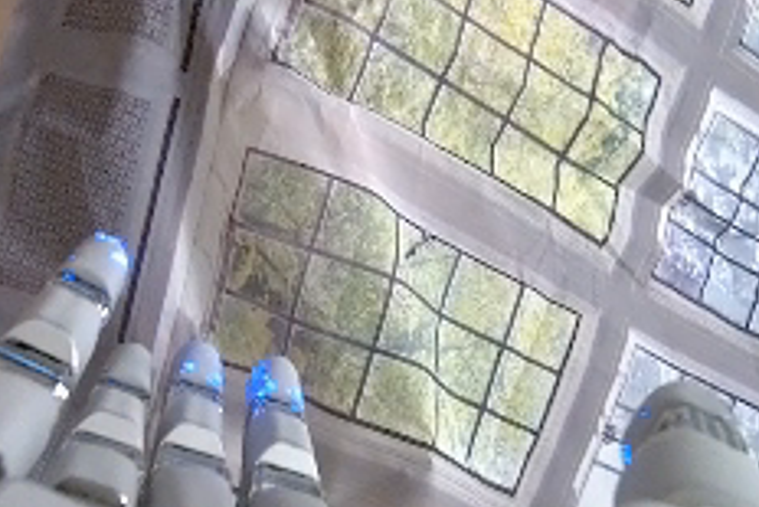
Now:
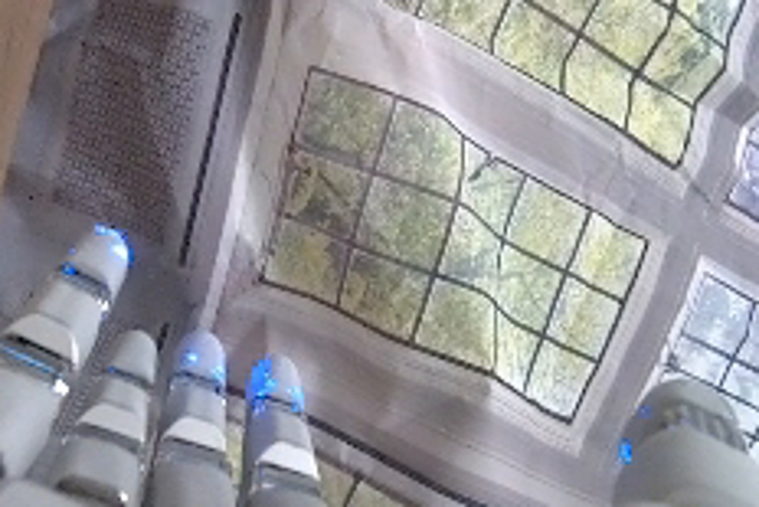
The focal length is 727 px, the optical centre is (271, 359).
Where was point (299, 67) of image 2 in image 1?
[237, 148]
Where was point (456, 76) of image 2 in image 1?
[390, 158]
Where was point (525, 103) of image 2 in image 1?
[457, 183]
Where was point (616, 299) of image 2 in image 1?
[552, 371]
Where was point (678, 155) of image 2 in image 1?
[604, 233]
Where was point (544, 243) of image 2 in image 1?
[480, 318]
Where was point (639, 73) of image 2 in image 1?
[564, 156]
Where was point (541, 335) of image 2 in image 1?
[481, 407]
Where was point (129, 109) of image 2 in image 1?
[68, 187]
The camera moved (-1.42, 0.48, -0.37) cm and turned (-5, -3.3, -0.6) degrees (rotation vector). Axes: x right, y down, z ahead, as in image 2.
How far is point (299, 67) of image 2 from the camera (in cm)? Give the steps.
Match in image 1: (237, 148)
Lens distortion: small, but non-square pixels can throw off triangulation
Depth by eye ≈ 56.4 cm
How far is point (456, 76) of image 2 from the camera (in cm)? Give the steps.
Match in image 1: (390, 158)
Lens distortion: small, but non-square pixels can throw off triangulation
Depth by eye ≈ 57.0 cm
